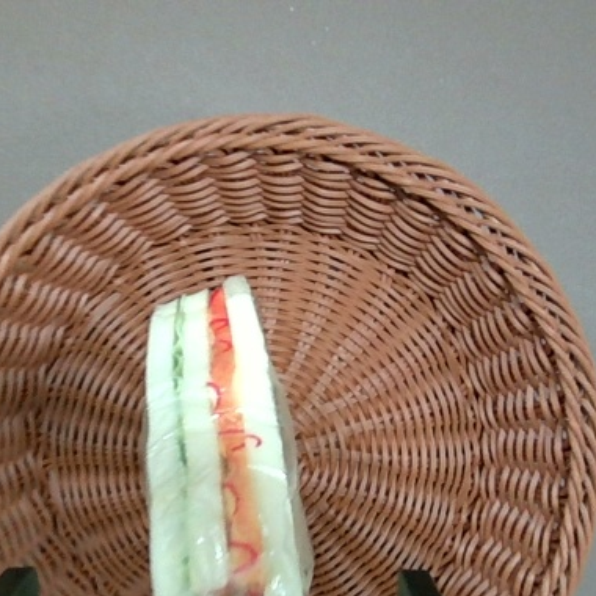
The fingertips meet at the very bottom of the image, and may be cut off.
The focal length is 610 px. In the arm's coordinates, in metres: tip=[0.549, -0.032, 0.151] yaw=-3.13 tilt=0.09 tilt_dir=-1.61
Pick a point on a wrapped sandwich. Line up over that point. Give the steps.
Wrapped sandwich: at (220, 472)
Where the gripper would land: (228, 544)
Gap right in the image ≈ -0.003 m
Gap up in the image ≈ 0.019 m
Image right, in the arm's axes = (cos(yaw), sin(yaw)) = (cos(-3.13), sin(-3.13)) = (-1.000, -0.012)
Image up, in the arm's axes = (-sin(yaw), cos(yaw)) = (0.012, -1.000)
Move = gap right × image right + gap up × image up = -0.003 × (-1.000, -0.012) + 0.019 × (0.012, -1.000) = (0.003, -0.019) m
New position = tip + move = (0.549, -0.032) + (0.003, -0.019) = (0.552, -0.051) m
Length of the move = √(0.003² + (-0.019)²) = 0.019 m
Lined up before moving (within 0.02 m)? 0.019 < 0.02, so yes
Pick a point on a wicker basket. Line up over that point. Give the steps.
Wicker basket: at (452, 394)
Where the gripper would land: (228, 544)
Gap right in the image ≈ 0.103 m
Gap up in the image ≈ 0.037 m
Image right, in the arm's axes = (cos(yaw), sin(yaw)) = (cos(-3.13), sin(-3.13)) = (-1.000, -0.012)
Image up, in the arm's axes = (-sin(yaw), cos(yaw)) = (0.012, -1.000)
Move = gap right × image right + gap up × image up = 0.103 × (-1.000, -0.012) + 0.037 × (0.012, -1.000) = (-0.103, -0.038) m
New position = tip + move = (0.549, -0.032) + (-0.103, -0.038) = (0.446, -0.070) m
Length of the move = √((-0.103)² + (-0.038)²) = 0.110 m
Lined up before moving (within 0.02 m)? 0.110 ≥ 0.02, so no
